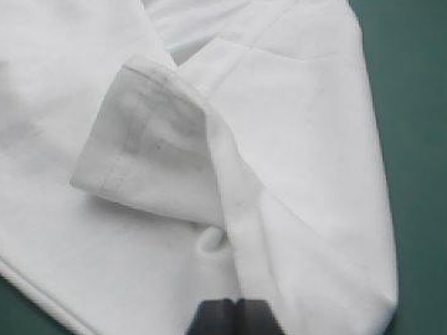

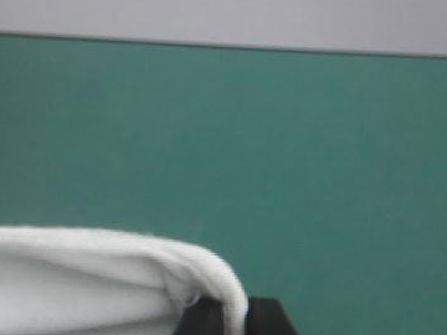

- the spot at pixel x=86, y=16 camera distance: 34.7 centimetres.
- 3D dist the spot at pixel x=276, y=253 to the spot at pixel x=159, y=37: 14.2 centimetres.
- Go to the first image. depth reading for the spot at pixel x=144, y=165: 25.4 centimetres.
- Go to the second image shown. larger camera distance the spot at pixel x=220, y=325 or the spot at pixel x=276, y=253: The spot at pixel x=276, y=253.
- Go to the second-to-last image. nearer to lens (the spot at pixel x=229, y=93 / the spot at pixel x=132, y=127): The spot at pixel x=132, y=127.
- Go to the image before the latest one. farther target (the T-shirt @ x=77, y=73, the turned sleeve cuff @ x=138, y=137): The T-shirt.
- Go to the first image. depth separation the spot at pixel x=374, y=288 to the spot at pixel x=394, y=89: 8.6 centimetres.
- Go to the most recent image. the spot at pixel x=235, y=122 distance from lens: 34.0 centimetres.
